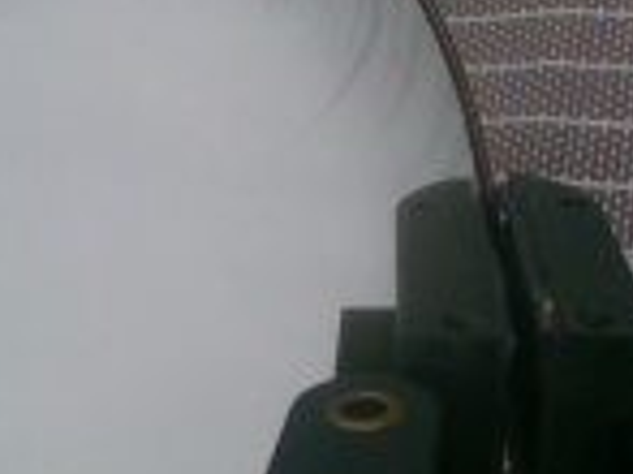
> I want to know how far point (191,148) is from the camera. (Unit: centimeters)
~17.4 cm
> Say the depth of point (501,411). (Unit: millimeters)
~77 mm
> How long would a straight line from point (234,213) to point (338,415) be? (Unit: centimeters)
~10.3 cm
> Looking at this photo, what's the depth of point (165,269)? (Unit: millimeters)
~177 mm
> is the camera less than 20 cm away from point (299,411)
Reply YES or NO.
YES
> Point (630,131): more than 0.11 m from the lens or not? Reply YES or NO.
YES
